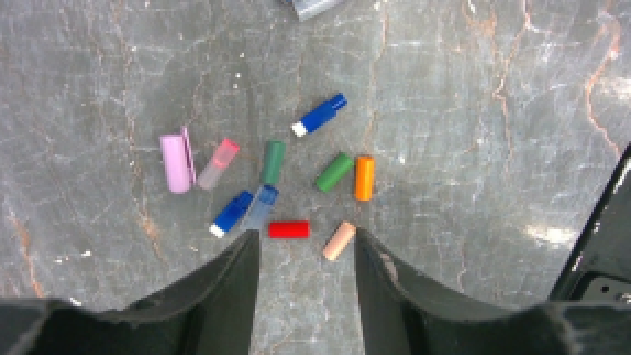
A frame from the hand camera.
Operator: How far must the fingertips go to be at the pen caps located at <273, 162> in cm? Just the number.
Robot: 10.7
